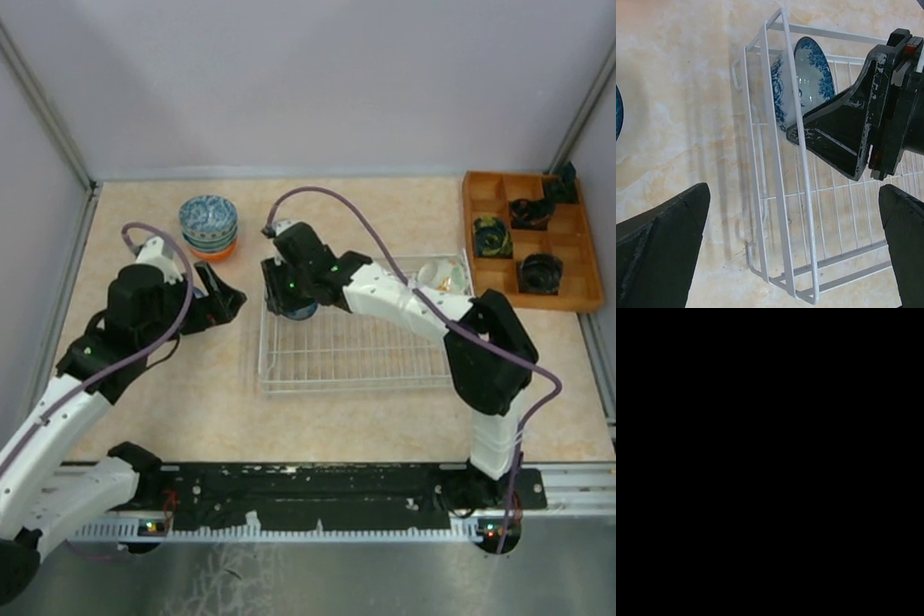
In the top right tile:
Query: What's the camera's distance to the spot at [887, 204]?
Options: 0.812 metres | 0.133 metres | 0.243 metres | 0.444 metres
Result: 0.133 metres
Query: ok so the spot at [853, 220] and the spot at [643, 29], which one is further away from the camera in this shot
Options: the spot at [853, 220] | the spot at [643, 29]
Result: the spot at [853, 220]
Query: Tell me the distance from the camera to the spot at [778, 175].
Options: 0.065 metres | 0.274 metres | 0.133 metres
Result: 0.274 metres
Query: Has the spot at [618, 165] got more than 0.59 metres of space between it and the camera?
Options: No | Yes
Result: No
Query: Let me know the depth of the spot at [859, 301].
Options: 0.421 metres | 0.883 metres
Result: 0.421 metres
